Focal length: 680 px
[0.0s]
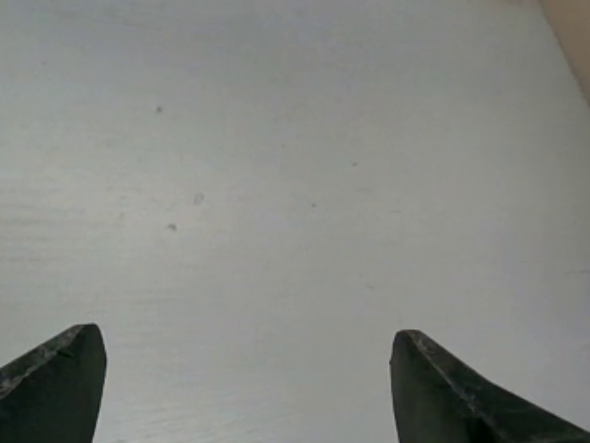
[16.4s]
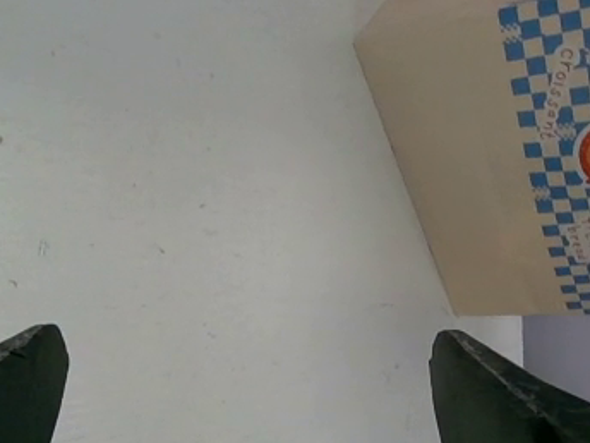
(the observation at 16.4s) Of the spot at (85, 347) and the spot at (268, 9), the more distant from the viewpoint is the spot at (268, 9).
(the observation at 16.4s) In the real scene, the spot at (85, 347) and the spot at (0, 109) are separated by 0.10 m, point to point.
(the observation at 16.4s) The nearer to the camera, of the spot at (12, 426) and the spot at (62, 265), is the spot at (12, 426).
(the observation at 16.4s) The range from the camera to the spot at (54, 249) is 0.27 m.
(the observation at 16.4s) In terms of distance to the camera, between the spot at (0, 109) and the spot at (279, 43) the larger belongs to the spot at (279, 43).
